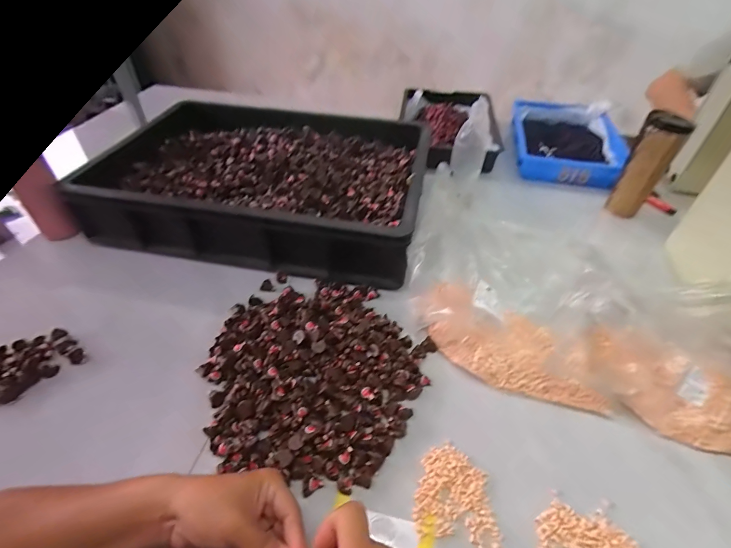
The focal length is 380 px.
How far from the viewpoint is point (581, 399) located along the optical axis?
18.70 inches

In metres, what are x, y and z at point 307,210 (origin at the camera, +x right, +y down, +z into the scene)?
(-0.100, -0.110, 0.658)

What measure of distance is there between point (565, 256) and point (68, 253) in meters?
0.912

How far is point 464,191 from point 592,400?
1.396ft

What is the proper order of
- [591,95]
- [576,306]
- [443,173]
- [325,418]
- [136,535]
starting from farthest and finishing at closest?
1. [591,95]
2. [443,173]
3. [576,306]
4. [325,418]
5. [136,535]

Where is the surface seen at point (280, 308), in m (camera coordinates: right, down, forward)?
(-0.128, 0.051, 0.570)

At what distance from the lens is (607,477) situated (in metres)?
0.431

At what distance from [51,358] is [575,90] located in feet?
7.528

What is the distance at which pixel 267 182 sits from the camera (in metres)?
0.720

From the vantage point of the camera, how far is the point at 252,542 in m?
0.325

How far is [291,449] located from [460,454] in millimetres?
193

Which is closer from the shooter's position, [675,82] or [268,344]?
[268,344]

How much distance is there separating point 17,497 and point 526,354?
56.7cm

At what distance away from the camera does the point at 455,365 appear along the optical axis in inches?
20.29

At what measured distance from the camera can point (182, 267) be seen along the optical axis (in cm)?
68.6

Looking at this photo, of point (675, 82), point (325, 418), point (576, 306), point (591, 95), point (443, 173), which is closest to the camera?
point (325, 418)

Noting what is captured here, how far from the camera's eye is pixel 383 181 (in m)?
0.730

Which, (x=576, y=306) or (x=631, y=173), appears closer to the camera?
(x=576, y=306)

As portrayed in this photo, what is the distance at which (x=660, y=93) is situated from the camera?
3.565 feet

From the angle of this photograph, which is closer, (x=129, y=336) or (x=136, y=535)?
(x=136, y=535)

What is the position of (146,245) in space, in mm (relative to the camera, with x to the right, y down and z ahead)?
(-389, -50, 672)

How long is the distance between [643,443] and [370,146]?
69.4 centimetres

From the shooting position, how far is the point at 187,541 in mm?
334
